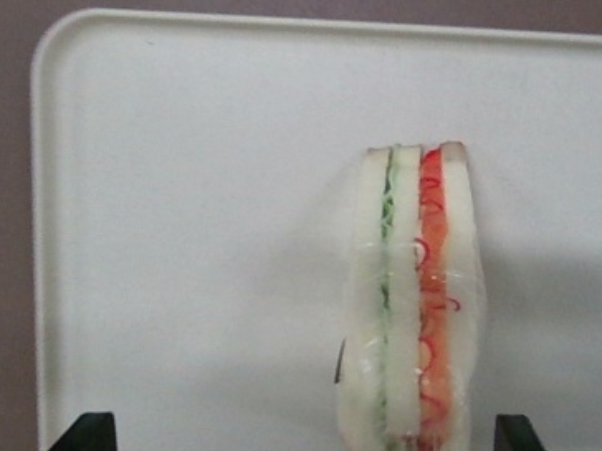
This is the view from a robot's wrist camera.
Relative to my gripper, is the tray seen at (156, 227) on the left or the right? Left.
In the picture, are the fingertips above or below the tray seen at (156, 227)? The fingertips appear below the tray seen at (156, 227) in the picture.
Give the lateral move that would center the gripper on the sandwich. It's 3.2 cm to the right.
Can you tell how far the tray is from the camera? About 31.4 cm from the camera.
